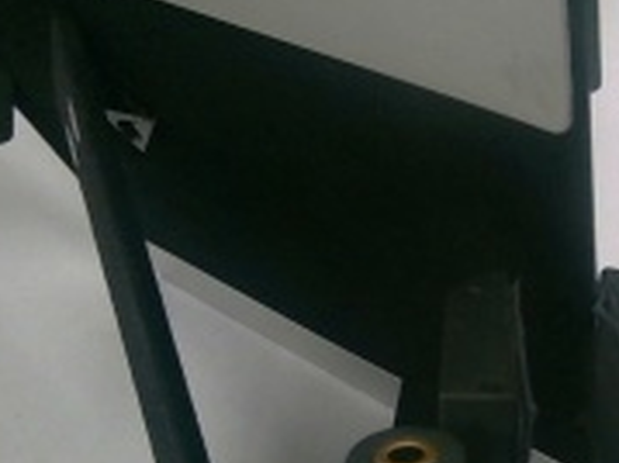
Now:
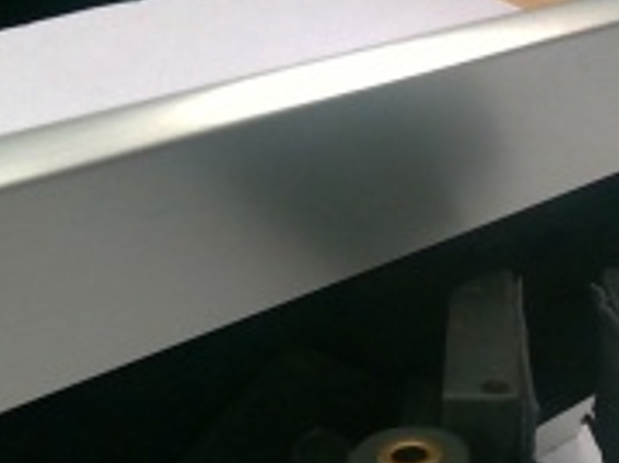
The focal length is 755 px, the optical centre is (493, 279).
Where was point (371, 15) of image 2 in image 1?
out of view
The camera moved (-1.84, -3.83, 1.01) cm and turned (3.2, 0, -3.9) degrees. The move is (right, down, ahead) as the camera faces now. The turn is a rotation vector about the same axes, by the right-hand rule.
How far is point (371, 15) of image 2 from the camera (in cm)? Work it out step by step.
In image 1: out of view, so can't triangulate
Depth ≈ 46.2 cm
